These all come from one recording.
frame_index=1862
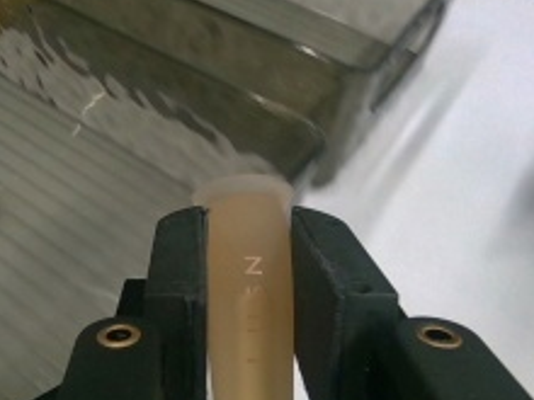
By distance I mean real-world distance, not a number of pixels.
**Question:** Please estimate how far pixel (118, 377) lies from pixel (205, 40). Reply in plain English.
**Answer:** A straight line from pixel (118, 377) to pixel (205, 40) would be 21.8cm long.

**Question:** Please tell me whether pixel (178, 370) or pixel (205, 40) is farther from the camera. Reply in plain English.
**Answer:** Of pixel (178, 370) and pixel (205, 40), the one farther from the camera is pixel (205, 40).

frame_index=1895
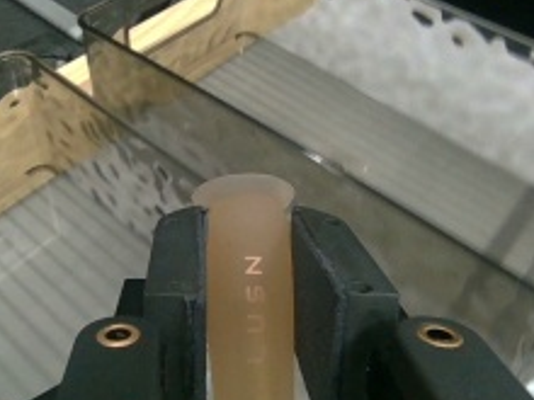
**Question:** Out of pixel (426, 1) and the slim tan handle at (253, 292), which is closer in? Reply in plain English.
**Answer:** Of pixel (426, 1) and the slim tan handle at (253, 292), nearest the camera position is the slim tan handle at (253, 292).

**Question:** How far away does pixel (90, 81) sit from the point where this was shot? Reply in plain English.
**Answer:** Looking through the camera, pixel (90, 81) is about 28.7cm away.

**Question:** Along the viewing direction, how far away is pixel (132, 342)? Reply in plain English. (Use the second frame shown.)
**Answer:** Pixel (132, 342) is at a depth of 6.6cm.

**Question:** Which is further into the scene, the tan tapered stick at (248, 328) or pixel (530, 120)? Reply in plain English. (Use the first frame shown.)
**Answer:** Checking the tan tapered stick at (248, 328) against pixel (530, 120), the farther from the camera turns out to be pixel (530, 120).

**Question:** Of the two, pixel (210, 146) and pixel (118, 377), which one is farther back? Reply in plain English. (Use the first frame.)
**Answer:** Between pixel (210, 146) and pixel (118, 377), the one lying at greater depth is pixel (210, 146).

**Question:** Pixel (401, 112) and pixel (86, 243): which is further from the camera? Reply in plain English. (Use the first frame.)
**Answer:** Between pixel (401, 112) and pixel (86, 243), the object deeper in the scene is pixel (401, 112).

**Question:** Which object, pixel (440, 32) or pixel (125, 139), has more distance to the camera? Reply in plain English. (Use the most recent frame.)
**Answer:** For pixel (440, 32) versus pixel (125, 139), the deeper object is pixel (440, 32).

